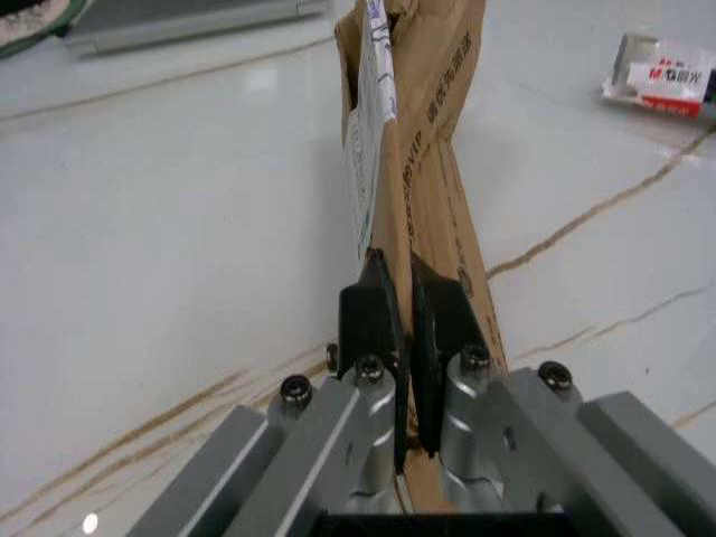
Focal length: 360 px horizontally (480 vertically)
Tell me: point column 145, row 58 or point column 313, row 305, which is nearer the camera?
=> Weighing point column 145, row 58 against point column 313, row 305 for camera distance, the nearer is point column 313, row 305.
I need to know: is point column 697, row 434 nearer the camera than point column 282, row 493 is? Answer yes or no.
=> no
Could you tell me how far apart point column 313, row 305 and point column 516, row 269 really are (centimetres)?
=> The real-world distance between point column 313, row 305 and point column 516, row 269 is approximately 12.4 cm.
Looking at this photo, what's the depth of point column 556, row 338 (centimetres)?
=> Point column 556, row 338 appears at a camera distance of 19.3 cm.
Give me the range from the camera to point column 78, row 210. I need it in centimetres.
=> The distance between the lens and point column 78, row 210 is 28.2 cm.
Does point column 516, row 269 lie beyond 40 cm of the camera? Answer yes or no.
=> no
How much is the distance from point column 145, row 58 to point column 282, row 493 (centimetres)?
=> The Euclidean distance from point column 145, row 58 to point column 282, row 493 measures 45.7 cm.
